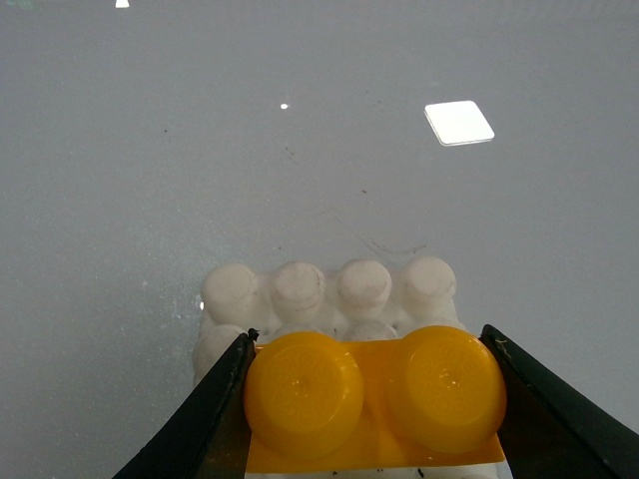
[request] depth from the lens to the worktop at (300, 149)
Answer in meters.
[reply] 0.276
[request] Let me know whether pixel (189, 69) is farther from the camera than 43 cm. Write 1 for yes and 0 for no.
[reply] 0
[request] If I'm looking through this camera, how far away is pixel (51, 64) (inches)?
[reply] 12.9
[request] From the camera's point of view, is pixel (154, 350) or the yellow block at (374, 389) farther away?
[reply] pixel (154, 350)
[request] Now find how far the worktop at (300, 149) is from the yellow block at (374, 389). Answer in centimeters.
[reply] 21.2
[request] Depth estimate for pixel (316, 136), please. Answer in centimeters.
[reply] 28.5
